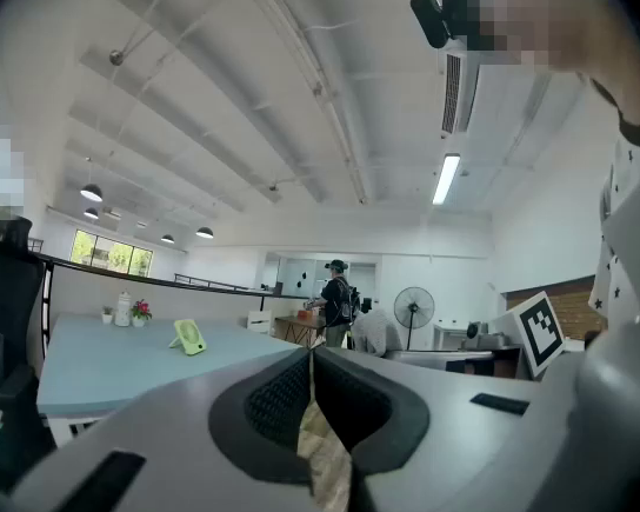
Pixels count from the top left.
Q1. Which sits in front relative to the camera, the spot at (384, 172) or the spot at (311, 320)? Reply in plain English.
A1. The spot at (311, 320) is closer to the camera.

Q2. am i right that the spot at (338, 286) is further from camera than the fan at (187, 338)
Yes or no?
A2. yes

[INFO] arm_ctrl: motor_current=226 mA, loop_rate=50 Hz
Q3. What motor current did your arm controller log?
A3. The logged motor current was 226 mA.

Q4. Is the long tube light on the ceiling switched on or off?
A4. The long ceiling light is switched on.

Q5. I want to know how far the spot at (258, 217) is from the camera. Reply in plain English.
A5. Depth: 5.37 m.

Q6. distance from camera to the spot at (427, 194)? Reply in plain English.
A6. Estimated at 3.46 m.

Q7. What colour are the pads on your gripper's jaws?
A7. Black.

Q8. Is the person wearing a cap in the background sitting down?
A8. No, they're standing.

